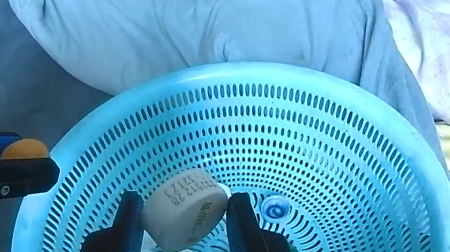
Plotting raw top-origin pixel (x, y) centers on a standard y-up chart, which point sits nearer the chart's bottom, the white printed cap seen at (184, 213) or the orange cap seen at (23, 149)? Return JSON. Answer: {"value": "the orange cap"}
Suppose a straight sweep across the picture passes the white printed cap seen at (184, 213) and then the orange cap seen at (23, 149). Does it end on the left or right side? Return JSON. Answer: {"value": "left"}
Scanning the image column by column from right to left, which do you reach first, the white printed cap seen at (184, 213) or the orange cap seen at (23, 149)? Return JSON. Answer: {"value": "the white printed cap"}
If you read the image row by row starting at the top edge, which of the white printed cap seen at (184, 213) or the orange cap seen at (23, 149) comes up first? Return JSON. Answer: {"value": "the orange cap"}
